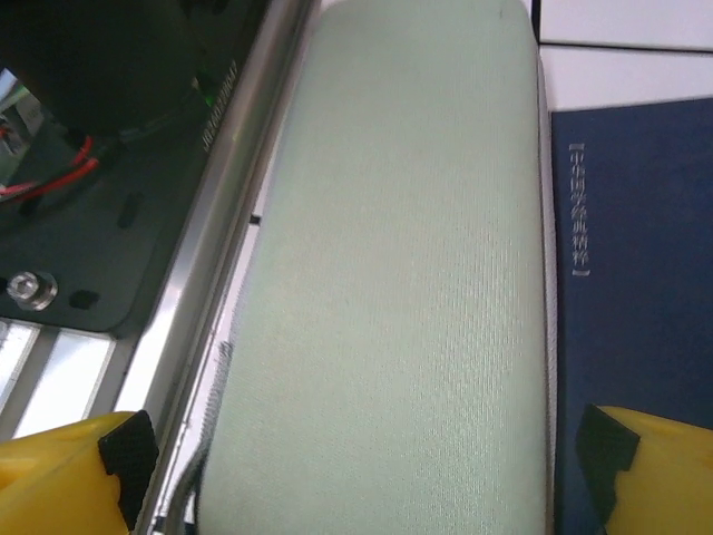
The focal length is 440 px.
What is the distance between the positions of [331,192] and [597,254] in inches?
3.25

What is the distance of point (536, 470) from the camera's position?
0.287ft

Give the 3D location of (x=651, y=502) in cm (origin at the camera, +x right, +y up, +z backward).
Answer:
(4.8, -3.8, -7.1)

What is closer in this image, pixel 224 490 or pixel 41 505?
pixel 41 505

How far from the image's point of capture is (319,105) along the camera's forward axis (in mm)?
126

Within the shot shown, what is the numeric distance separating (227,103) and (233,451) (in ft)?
0.47

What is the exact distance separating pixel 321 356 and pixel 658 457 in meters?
0.06

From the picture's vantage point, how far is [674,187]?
0.14 meters

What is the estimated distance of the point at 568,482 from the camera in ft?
0.36

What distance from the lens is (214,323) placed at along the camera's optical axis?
0.15 metres

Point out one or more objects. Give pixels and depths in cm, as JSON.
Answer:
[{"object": "aluminium rail", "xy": [223, 223], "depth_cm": 16.3}, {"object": "case", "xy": [401, 279], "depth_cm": 10.2}]

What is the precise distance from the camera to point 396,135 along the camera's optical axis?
4.62 inches

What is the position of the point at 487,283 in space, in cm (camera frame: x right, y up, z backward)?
(3.0, -0.3, -9.9)

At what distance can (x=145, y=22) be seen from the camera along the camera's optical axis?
0.14 meters

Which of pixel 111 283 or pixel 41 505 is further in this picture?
pixel 111 283

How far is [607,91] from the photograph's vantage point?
0.17 meters

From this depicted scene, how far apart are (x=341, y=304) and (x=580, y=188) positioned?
94 millimetres

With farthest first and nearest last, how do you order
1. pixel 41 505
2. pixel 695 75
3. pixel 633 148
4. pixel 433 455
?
pixel 695 75
pixel 633 148
pixel 433 455
pixel 41 505
